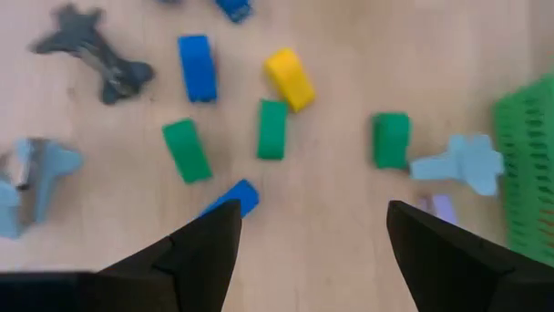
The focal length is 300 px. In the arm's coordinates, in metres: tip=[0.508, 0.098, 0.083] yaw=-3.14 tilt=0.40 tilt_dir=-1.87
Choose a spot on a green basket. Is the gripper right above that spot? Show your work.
Green basket: pixel (531, 110)
Spot straight below the gripper: (288, 194)
Error right in the image ≈ 0.151 m
Error up in the image ≈ 0.056 m
Image right, in the arm's axes = (cos(yaw), sin(yaw)) = (cos(-3.14), sin(-3.14)) = (-1.000, -0.002)
Image up, in the arm's axes = (-sin(yaw), cos(yaw)) = (0.002, -1.000)
Move = error right × image right + error up × image up = 0.151 × (-1.000, -0.002) + 0.056 × (0.002, -1.000) = (-0.151, -0.056) m
Goal = tip + move = (0.508, 0.098) + (-0.151, -0.056) = (0.357, 0.042) m
Distance to move = √((-0.151)² + (-0.056)²) = 0.161 m
Lined up (within 0.02 m)? 0.161 ≥ 0.02, so no
